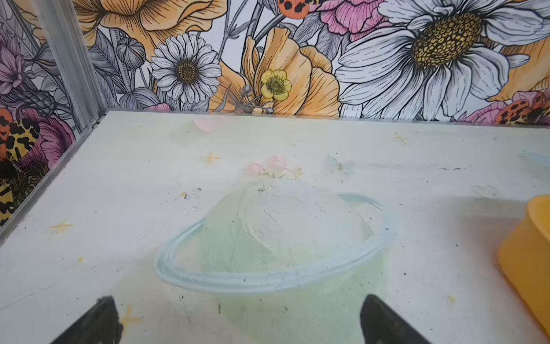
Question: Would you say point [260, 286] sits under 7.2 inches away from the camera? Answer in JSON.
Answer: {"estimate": false}

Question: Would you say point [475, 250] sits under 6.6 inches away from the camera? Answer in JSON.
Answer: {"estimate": false}

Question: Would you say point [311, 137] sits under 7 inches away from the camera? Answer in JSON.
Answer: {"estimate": false}

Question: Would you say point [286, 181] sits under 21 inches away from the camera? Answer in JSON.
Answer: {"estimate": true}

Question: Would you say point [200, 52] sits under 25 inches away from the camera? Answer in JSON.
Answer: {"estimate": true}

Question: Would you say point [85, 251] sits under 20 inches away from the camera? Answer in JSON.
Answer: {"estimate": true}

